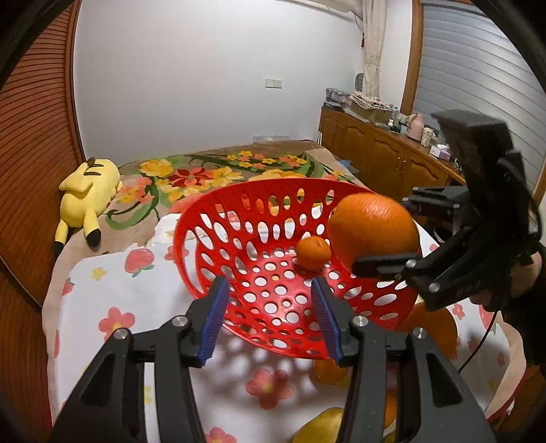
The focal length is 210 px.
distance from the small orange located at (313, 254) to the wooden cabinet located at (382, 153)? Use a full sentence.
The straight-line distance between the small orange and the wooden cabinet is 153.8 cm.
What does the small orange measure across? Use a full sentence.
The width across the small orange works out to 4.3 cm.
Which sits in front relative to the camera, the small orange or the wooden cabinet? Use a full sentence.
Measured from the camera, the closer of the small orange and the wooden cabinet is the small orange.
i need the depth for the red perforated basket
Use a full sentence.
The z-distance from the camera to the red perforated basket is 19.2 cm.
